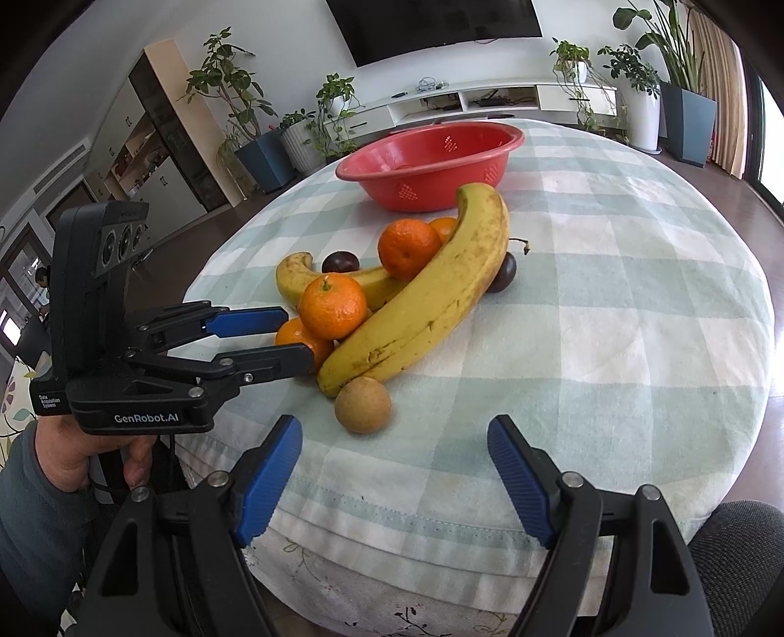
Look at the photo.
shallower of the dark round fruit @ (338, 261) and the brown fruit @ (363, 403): brown fruit
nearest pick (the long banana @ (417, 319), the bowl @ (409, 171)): long banana
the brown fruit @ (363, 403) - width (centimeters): 2.6
